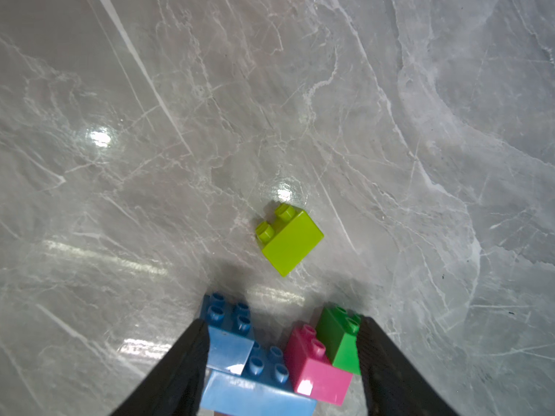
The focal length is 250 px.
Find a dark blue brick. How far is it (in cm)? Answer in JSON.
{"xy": [230, 318], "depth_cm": 14.3}
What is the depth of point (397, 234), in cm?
18.6
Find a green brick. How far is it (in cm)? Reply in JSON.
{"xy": [340, 337], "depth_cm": 14.7}
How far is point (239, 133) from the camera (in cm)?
15.8
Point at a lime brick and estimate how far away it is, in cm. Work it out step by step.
Position in the image: (290, 240)
Opposite edges: (265, 257), (308, 215)
Span in pixels = √((308 - 265)² + (257 - 215)²) = 60 px
Real span ≈ 3.2 cm
Depth = focal length · real span / span in pixels = 250 · 3.2 / 60 = 13.3 cm
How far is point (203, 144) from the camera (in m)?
0.154
